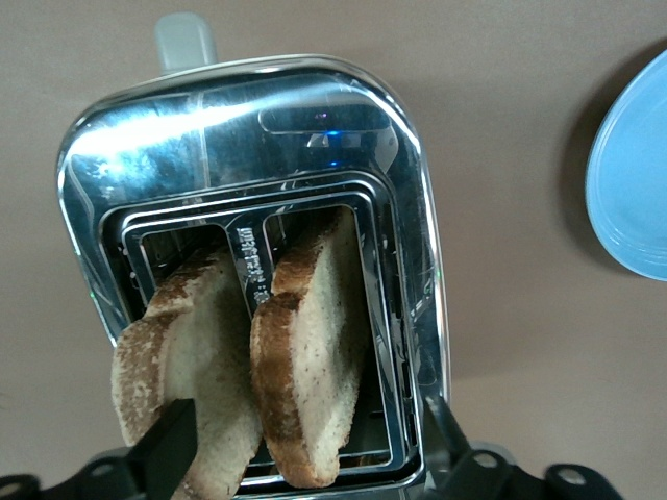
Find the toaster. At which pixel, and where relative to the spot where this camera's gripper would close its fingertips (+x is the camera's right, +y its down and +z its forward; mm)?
(229, 135), offset (-28, -105, -19)

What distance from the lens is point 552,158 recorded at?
324mm

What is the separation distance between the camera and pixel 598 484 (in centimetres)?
9.4

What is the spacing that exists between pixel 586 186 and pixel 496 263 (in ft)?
0.303

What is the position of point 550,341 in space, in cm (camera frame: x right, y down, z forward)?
(20.7, 8.4, 38.8)

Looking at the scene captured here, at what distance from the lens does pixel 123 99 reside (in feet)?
0.483

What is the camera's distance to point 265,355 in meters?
0.143

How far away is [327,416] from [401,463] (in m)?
0.070

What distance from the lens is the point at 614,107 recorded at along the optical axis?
29.0cm

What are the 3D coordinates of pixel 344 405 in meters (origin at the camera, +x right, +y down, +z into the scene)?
(0.003, 0.067, 0.179)

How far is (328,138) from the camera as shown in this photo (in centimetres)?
14.5

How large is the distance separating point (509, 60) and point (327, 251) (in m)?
0.233

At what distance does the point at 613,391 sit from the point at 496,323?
6.02 inches

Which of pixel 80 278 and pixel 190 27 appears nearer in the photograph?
pixel 190 27

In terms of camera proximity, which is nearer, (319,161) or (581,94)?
(319,161)

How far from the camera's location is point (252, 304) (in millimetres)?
173

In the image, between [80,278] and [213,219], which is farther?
[80,278]

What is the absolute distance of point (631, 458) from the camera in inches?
17.41
